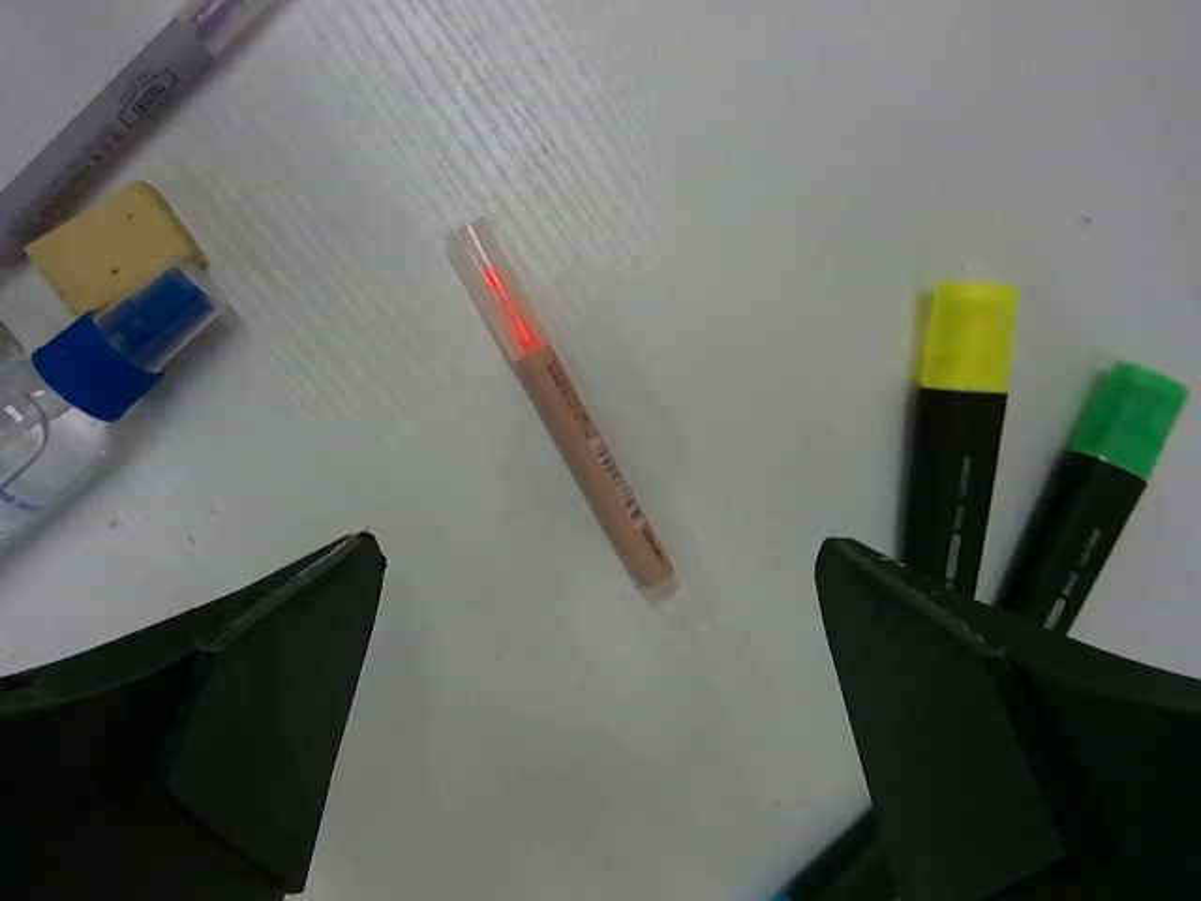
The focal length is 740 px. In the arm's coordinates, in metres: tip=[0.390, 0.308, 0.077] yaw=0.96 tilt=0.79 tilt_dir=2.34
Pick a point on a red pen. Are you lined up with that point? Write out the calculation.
Red pen: at (563, 404)
Going straight down, the gripper lands at: (554, 500)
Gap right in the picture ≈ 0.002 m
Gap up in the picture ≈ 0.028 m
Picture right, in the arm's axes = (cos(yaw), sin(yaw)) = (cos(0.96), sin(0.96)) = (0.574, 0.819)
Picture up, in the arm's axes = (-sin(yaw), cos(yaw)) = (-0.819, 0.574)
Move = gap right × picture right + gap up × picture up = 0.002 × (0.574, 0.819) + 0.028 × (-0.819, 0.574) = (-0.022, 0.018) m
Goal = tip + move = (0.390, 0.308) + (-0.022, 0.018) = (0.368, 0.326) m
Distance to move = √((-0.022)² + 0.018²) = 0.028 m
Lined up (within 0.02 m)? 0.028 ≥ 0.02, so no
